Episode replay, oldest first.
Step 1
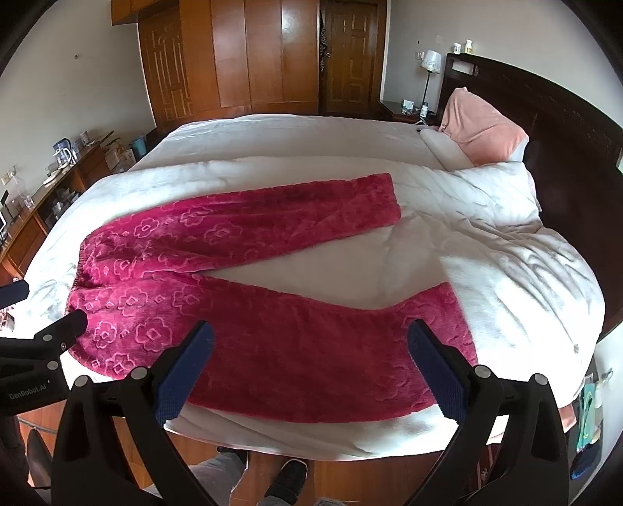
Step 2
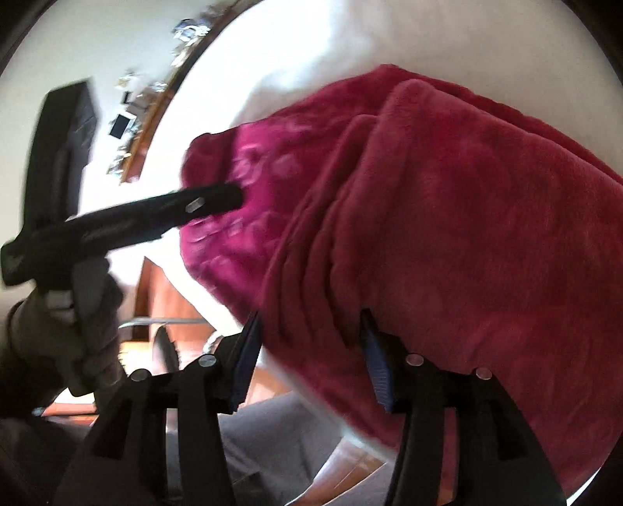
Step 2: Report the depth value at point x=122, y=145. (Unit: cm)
Approximately 115.8 cm
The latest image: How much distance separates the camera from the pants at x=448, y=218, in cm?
Approximately 12.4 cm
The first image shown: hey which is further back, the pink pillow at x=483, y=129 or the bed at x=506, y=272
The pink pillow
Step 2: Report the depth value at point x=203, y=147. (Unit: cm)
Approximately 27.7 cm
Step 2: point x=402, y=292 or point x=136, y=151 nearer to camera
Point x=402, y=292
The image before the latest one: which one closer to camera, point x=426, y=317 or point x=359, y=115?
Point x=426, y=317
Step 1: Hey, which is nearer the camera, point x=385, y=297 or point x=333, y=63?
Point x=385, y=297
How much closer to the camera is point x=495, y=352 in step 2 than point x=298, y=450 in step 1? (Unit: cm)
18.4 cm
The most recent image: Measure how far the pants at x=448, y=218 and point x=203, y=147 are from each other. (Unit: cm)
Approximately 29.6 cm
